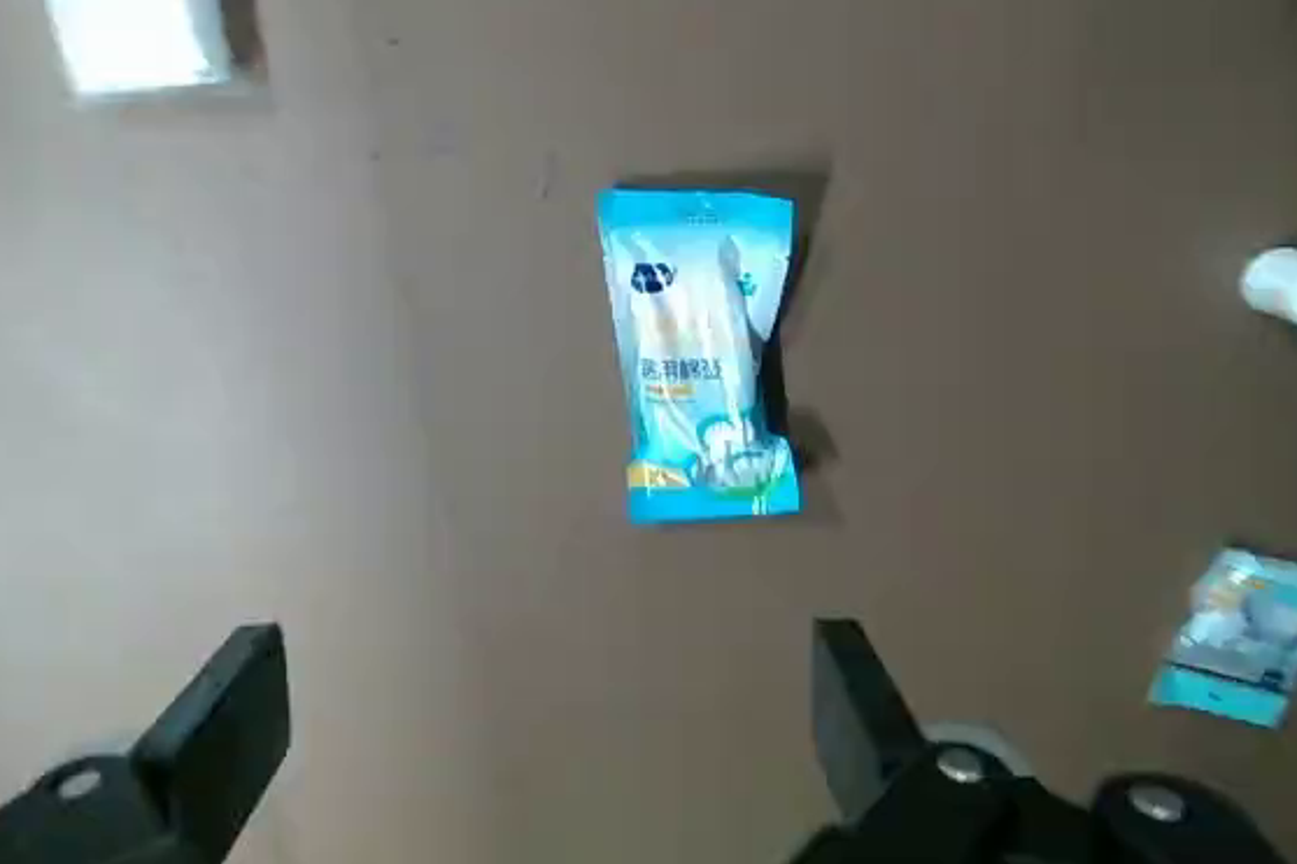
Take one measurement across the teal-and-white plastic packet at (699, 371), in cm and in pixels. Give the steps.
Real size ≈ 16.8 cm
Endpoints: (695, 192), (703, 518)
Size in pixels = √((703 - 695)² + (518 - 192)²) = 326 px
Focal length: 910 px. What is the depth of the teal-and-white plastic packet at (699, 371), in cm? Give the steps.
Depth = focal length × real size / size in pixels = 910 × 16.8 / 326 = 46.9 cm
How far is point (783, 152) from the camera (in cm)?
43.6
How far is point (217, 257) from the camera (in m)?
0.455
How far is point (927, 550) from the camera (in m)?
0.486
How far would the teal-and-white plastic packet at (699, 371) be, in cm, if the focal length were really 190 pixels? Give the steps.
Depth = focal length × real size / size in pixels = 190 × 16.8 / 326 = 9.8 cm
